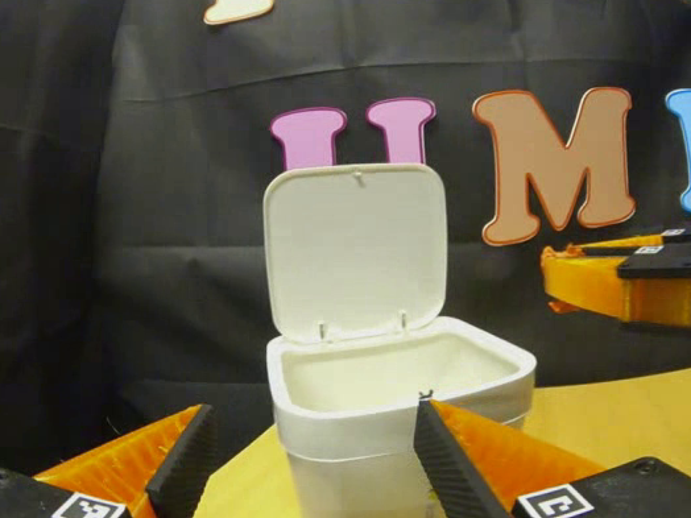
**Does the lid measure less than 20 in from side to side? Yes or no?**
Yes.

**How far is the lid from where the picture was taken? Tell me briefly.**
That's 16.0 in.

